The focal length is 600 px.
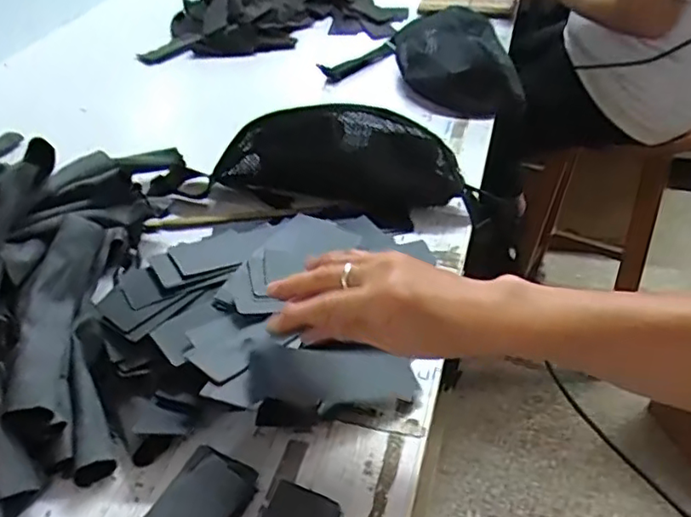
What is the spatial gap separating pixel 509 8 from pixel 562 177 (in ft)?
1.56

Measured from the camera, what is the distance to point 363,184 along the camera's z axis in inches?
27.16

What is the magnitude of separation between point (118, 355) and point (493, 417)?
105.7 centimetres

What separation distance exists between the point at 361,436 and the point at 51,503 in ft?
0.75

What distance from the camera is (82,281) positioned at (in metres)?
0.53

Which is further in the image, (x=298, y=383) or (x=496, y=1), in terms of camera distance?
(x=496, y=1)

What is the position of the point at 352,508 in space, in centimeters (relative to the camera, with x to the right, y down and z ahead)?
(0.5, 17.5, 42.0)

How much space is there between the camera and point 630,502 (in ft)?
3.87

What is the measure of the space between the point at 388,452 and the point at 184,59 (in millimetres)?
843

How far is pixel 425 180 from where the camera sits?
0.67 m

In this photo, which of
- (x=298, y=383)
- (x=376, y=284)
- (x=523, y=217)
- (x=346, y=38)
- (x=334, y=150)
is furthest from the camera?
(x=523, y=217)

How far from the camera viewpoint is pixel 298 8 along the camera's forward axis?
3.799ft

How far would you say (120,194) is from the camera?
551mm

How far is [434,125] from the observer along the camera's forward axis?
0.88 metres

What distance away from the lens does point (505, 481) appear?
1.25 m

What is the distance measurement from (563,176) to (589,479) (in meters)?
0.66

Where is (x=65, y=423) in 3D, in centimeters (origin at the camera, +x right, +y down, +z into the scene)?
(-20.7, 12.2, 44.4)

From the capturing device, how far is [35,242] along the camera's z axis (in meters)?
0.52

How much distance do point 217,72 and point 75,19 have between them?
1.285 feet

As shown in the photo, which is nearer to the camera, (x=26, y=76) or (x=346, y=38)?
(x=346, y=38)

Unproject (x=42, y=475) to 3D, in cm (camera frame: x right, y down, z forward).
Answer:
(-22.1, 15.9, 43.9)

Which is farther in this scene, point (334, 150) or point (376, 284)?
point (334, 150)

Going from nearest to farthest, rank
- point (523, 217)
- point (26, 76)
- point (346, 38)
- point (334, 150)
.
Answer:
1. point (334, 150)
2. point (346, 38)
3. point (26, 76)
4. point (523, 217)
